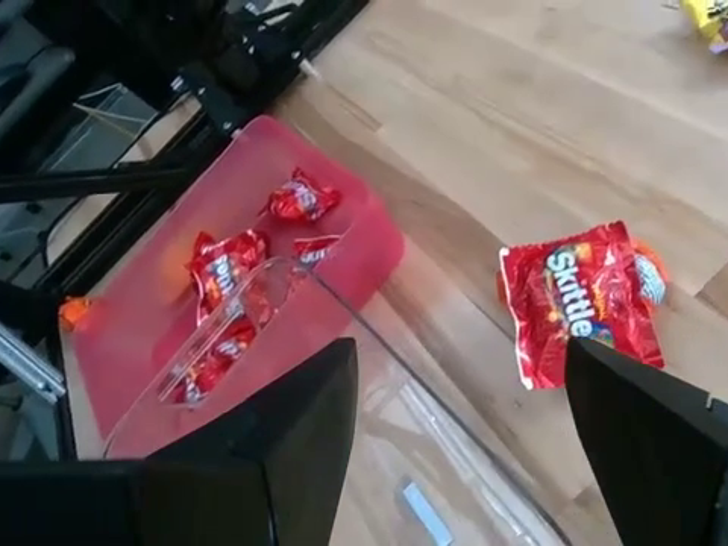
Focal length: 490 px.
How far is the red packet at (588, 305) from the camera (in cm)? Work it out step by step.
Actual size ≈ 8.2 cm
Edge pixels: (514, 322), (666, 288)
Size in the image = √((666 - 514)² + (322 - 288)²) = 156 px
Depth = focal length · actual size / size in the image = 490 · 8.2 / 156 = 25.8 cm
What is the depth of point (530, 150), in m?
0.36
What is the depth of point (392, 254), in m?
0.36
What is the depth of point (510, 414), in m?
0.29
